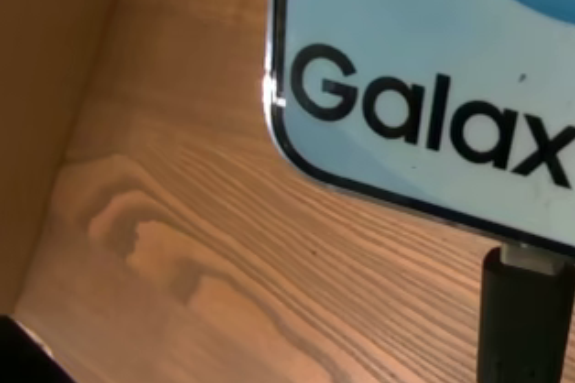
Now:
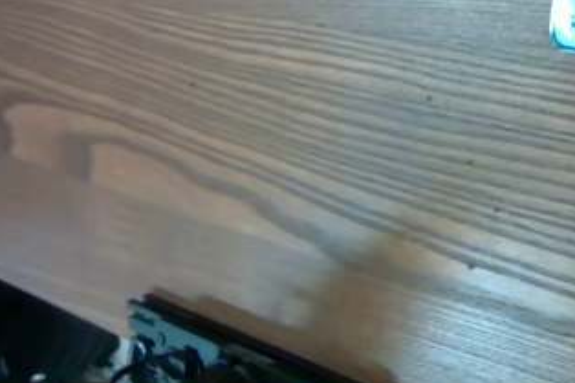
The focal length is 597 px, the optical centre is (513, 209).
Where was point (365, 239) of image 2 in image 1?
out of view
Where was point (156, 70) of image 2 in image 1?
[286, 231]
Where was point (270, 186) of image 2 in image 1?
[352, 360]
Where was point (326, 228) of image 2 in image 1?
out of view
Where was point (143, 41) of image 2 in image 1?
[285, 205]
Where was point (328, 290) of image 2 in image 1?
out of view
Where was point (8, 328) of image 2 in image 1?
out of view
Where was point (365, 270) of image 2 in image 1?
out of view
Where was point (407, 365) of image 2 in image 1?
out of view
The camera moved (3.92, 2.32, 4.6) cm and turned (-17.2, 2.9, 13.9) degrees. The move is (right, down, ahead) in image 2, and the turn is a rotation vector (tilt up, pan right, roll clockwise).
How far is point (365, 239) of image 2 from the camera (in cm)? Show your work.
Same point in image 1: out of view, so can't triangulate
Depth ≈ 38.1 cm
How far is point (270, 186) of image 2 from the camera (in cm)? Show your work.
Same point in image 1: (352, 360)
Lens distortion: small
Corrected for the turn = (352, 360) rotated by (17.2, -2.9, -13.9) degrees = (345, 217)
Shift in x = 345 - 270 = 75 px
Pixels from centre = 345 - 513 = -168 px
Depth = (focal length · move right - pixels from centre · move ahead) / shift = (597 · 3.92 - (-168) · 4.6) / 75 = (2340.24 - (-772.8)) / 75 = 3113.04 / 75 = 41.5 cm
